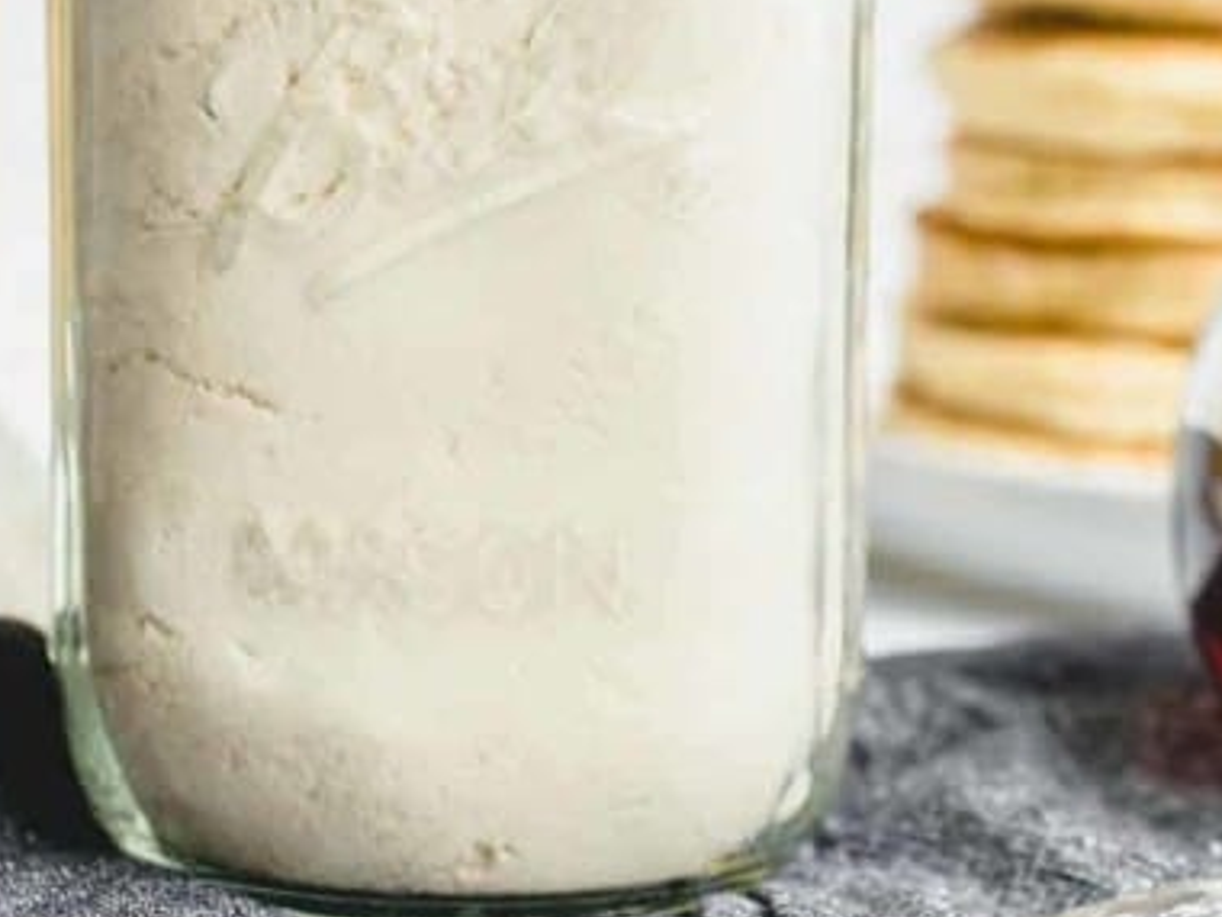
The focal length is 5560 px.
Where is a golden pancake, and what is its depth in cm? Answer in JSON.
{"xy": [1156, 91], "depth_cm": 80.4}
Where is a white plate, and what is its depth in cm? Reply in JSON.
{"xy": [1027, 522], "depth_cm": 78.6}
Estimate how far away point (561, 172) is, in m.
0.602
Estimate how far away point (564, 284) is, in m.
0.603
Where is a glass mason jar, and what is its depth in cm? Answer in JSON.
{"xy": [464, 136], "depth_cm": 60.0}
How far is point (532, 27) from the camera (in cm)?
60.0
